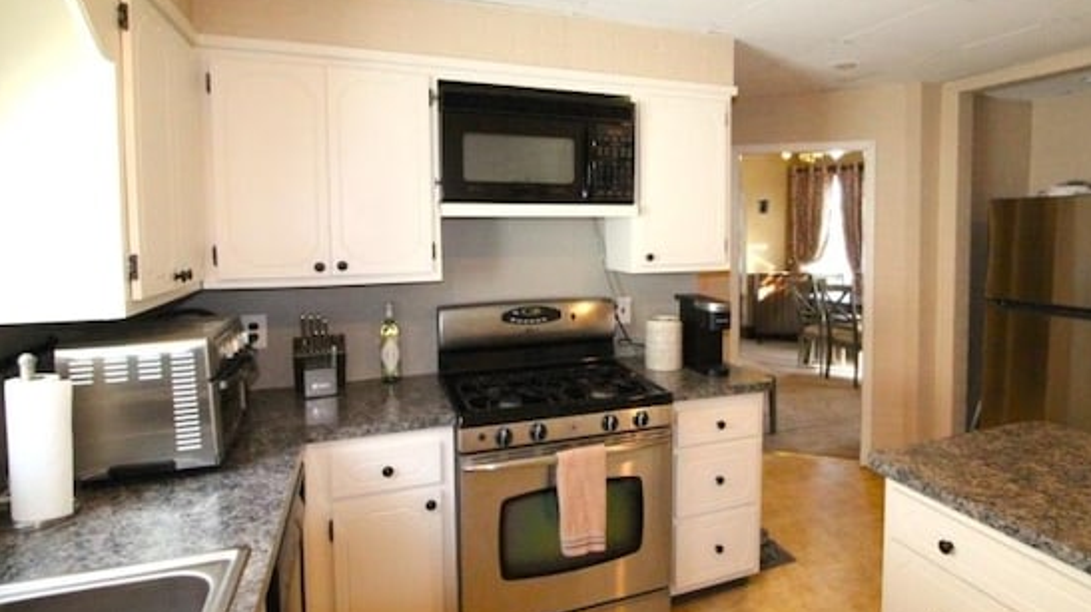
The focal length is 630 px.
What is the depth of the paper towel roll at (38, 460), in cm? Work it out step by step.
Edge pixels: (37, 373), (40, 526)
True span ≈ 32.4 cm
Apparent span = √((40 − 37)² + (526 − 373)²) = 153 px
Depth = focal length × true span ÷ apparent span = 630 × 32.4 ÷ 153 = 133.4 cm
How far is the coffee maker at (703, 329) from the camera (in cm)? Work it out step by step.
Edge pixels: (703, 294), (703, 373)
True span ≈ 34.1 cm
Apparent span = 373 − 294 = 79 px
Depth = focal length × true span ÷ apparent span = 630 × 34.1 ÷ 79 = 271.9 cm
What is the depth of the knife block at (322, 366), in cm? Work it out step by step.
Edge pixels: (318, 335), (318, 399)
True span ≈ 23.0 cm
Apparent span = 399 − 335 = 64 px
Depth = focal length × true span ÷ apparent span = 630 × 23.0 ÷ 64 = 226.4 cm
